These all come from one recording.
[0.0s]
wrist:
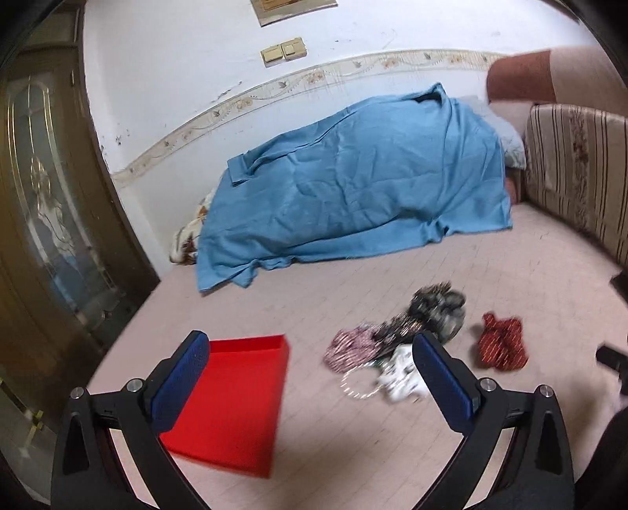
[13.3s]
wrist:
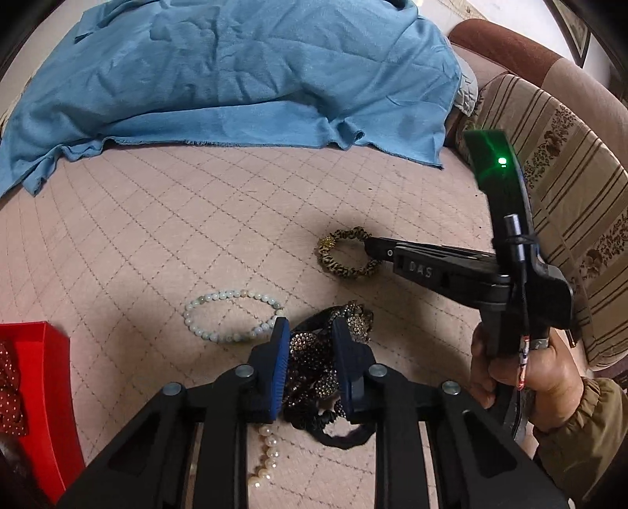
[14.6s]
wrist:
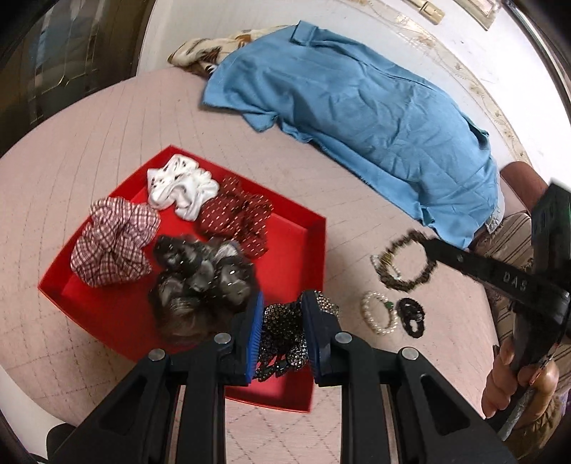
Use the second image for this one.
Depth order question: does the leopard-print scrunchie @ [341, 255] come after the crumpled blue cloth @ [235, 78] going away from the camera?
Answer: No
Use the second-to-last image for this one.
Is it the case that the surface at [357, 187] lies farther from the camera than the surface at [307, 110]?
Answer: No
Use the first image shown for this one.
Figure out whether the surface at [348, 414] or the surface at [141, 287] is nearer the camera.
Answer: The surface at [348, 414]
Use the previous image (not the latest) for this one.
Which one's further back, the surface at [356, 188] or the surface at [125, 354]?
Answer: The surface at [356, 188]
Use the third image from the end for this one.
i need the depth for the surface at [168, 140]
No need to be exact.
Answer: 0.88 m
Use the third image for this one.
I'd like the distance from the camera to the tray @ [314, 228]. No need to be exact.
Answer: 0.30 m
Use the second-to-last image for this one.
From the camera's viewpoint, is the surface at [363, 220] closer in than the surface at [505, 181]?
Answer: No
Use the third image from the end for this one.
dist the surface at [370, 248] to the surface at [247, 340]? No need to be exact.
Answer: 0.37 m
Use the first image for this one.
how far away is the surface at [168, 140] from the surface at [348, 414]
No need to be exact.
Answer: 1.22 m
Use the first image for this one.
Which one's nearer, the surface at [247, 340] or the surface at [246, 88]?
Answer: The surface at [247, 340]
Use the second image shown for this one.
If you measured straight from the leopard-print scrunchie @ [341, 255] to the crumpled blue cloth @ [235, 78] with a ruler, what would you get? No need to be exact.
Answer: 0.30 m
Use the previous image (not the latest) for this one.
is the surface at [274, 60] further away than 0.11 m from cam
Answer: Yes
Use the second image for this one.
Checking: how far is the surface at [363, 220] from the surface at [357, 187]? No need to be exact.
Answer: 0.06 m
